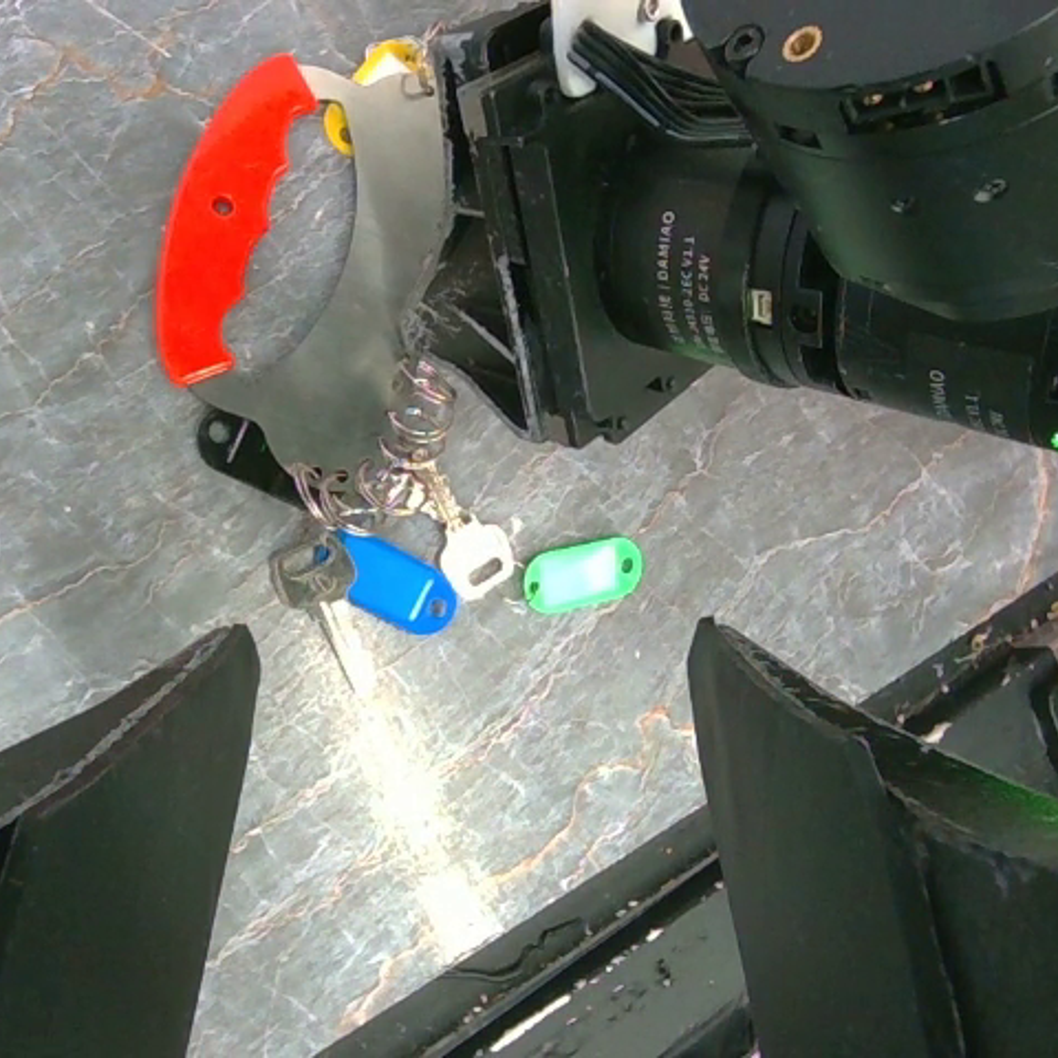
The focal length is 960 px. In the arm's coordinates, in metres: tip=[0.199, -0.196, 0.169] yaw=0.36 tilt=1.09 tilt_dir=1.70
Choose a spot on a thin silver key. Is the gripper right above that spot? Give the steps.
Thin silver key: pixel (309, 567)
Spot straight below the gripper: (266, 669)
Offset right in the picture ≈ 0.012 m
Offset up in the picture ≈ 0.032 m
Picture right, in the arm's axes = (cos(yaw), sin(yaw)) = (cos(0.36), sin(0.36)) = (0.936, 0.352)
Picture up, in the arm's axes = (-sin(yaw), cos(yaw)) = (-0.352, 0.936)
Move = offset right × picture right + offset up × picture up = 0.012 × (0.936, 0.352) + 0.032 × (-0.352, 0.936) = (0.000, 0.034) m
Target = tip + move = (0.199, -0.196) + (0.000, 0.034) = (0.199, -0.162) m
Distance to move = √(0.000² + 0.034²) = 0.034 m
Lined up (within 0.02 m)? 0.034 ≥ 0.02, so no
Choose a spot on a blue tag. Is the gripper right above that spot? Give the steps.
Blue tag: pixel (402, 594)
Spot straight below the gripper: (266, 669)
Offset right in the picture ≈ 0.040 m
Offset up in the picture ≈ 0.024 m
Picture right, in the arm's axes = (cos(yaw), sin(yaw)) = (cos(0.36), sin(0.36)) = (0.936, 0.352)
Picture up, in the arm's axes = (-sin(yaw), cos(yaw)) = (-0.352, 0.936)
Move = offset right × picture right + offset up × picture up = 0.040 × (0.936, 0.352) + 0.024 × (-0.352, 0.936) = (0.029, 0.037) m
Target = tip + move = (0.199, -0.196) + (0.029, 0.037) = (0.228, -0.159) m
Distance to move = √(0.029² + 0.037²) = 0.047 m
Lined up (within 0.02 m)? 0.047 ≥ 0.02, so no
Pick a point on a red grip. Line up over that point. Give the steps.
Red grip: pixel (239, 159)
Spot straight below the gripper: (266, 669)
Offset right in the picture ≈ -0.018 m
Offset up in the picture ≈ 0.160 m
Picture right, in the arm's axes = (cos(yaw), sin(yaw)) = (cos(0.36), sin(0.36)) = (0.936, 0.352)
Picture up, in the arm's axes = (-sin(yaw), cos(yaw)) = (-0.352, 0.936)
Move = offset right × picture right + offset up × picture up = -0.018 × (0.936, 0.352) + 0.160 × (-0.352, 0.936) = (-0.073, 0.143) m
Target = tip + move = (0.199, -0.196) + (-0.073, 0.143) = (0.126, -0.053) m
Distance to move = √((-0.073)² + 0.143²) = 0.161 m
Lined up already (within 0.02 m)? 0.161 ≥ 0.02, so no
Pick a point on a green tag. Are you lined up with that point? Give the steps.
Green tag: pixel (583, 574)
Spot straight below the gripper: (266, 669)
Offset right in the picture ≈ 0.107 m
Offset up in the picture ≈ 0.035 m
Picture right, in the arm's axes = (cos(yaw), sin(yaw)) = (cos(0.36), sin(0.36)) = (0.936, 0.352)
Picture up, in the arm's axes = (-sin(yaw), cos(yaw)) = (-0.352, 0.936)
Move = offset right × picture right + offset up × picture up = 0.107 × (0.936, 0.352) + 0.035 × (-0.352, 0.936) = (0.088, 0.070) m
Target = tip + move = (0.199, -0.196) + (0.088, 0.070) = (0.287, -0.126) m
Distance to move = √(0.088² + 0.070²) = 0.112 m
Lined up (within 0.02 m)? 0.112 ≥ 0.02, so no
